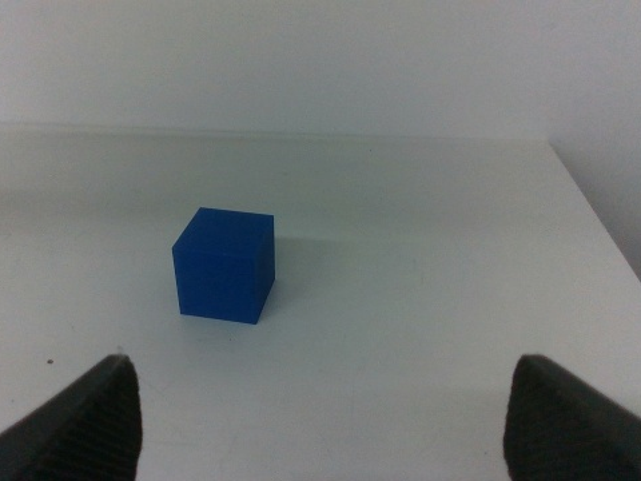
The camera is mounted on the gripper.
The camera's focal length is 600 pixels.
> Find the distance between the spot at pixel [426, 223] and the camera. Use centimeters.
49.9 cm
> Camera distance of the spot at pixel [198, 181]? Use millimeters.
544 mm
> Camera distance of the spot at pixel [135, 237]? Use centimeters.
46.3 cm
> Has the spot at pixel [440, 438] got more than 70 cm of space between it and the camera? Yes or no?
no
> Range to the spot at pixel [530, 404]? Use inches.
4.3 in
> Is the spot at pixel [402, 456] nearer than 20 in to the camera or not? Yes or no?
yes
